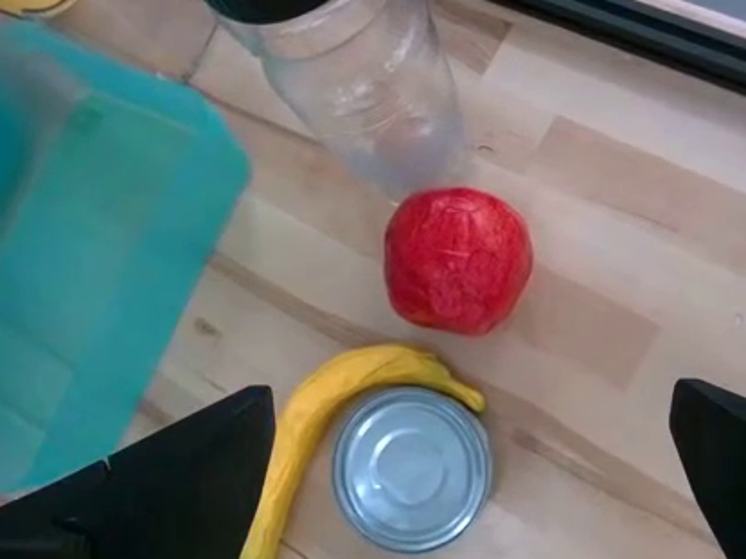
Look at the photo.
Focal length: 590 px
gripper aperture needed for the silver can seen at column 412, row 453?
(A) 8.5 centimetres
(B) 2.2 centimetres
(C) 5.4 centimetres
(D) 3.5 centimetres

A

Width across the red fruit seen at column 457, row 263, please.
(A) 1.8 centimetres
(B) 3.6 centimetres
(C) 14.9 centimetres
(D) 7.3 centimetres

D

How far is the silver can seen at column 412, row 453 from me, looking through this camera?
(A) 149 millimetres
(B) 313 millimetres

B

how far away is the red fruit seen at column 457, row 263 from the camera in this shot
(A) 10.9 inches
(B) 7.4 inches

A

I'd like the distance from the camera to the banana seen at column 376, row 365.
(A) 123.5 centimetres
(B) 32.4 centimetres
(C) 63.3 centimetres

B

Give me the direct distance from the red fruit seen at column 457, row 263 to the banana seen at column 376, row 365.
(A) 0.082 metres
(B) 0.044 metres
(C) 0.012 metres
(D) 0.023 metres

A

